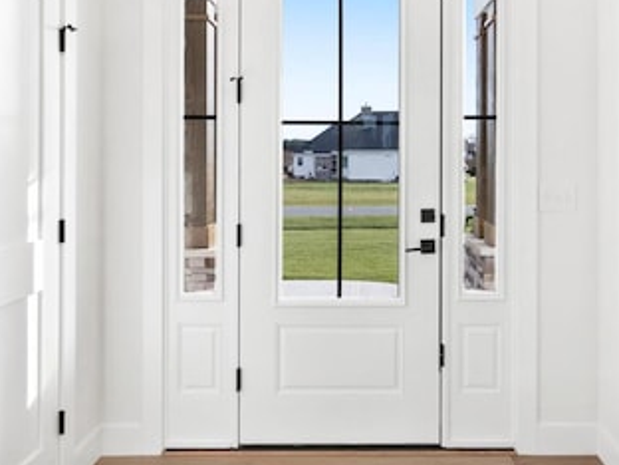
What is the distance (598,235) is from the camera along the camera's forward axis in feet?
10.2

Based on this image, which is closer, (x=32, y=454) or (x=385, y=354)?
(x=32, y=454)

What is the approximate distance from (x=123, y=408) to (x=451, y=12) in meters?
2.20

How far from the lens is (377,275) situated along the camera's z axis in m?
3.25

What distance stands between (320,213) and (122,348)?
102 cm

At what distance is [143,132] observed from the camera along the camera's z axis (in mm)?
3160

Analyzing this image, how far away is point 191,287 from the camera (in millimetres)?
3270

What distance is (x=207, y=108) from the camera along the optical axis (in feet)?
10.5

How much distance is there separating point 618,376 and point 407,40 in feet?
5.31

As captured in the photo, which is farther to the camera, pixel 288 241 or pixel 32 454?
pixel 288 241

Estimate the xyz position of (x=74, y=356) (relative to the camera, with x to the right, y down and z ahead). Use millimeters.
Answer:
(-892, 462, 2951)

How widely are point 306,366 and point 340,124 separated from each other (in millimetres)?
1061

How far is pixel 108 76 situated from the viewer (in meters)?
3.15

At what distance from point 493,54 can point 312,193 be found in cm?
99

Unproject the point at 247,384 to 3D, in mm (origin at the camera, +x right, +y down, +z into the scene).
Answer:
(-263, 644, 3300)

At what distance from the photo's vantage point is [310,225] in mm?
3245

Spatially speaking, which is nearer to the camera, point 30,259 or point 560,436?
point 30,259

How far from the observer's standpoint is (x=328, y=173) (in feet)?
10.5

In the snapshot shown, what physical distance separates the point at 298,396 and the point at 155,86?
1.47 meters

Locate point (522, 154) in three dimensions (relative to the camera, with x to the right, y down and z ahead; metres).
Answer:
(0.92, -0.34, 3.09)

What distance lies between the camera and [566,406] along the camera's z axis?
10.5 feet
